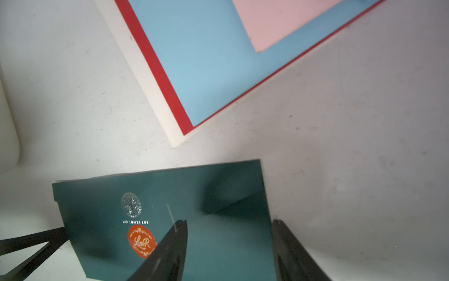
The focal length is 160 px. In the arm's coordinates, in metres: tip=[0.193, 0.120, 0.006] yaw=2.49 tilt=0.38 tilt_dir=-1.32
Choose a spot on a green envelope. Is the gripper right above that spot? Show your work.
Green envelope: pixel (219, 194)
Where the gripper would land: (228, 224)
Offset right in the picture ~ -0.006 m
Offset up in the picture ~ 0.018 m
Picture right, in the arm's axes = (cos(yaw), sin(yaw)) = (cos(2.49), sin(2.49)) = (-0.795, 0.606)
Picture up, in the arm's axes = (-sin(yaw), cos(yaw)) = (-0.606, -0.795)
Move = offset right * picture right + offset up * picture up = -0.006 * (-0.795, 0.606) + 0.018 * (-0.606, -0.795) = (-0.006, -0.018) m
Target = tip + move = (0.193, 0.120) + (-0.006, -0.018) = (0.187, 0.102) m
Length of the move = sqrt((-0.006)**2 + (-0.018)**2) = 0.019 m
Lined up (within 0.02 m)? 0.019 < 0.02, so yes
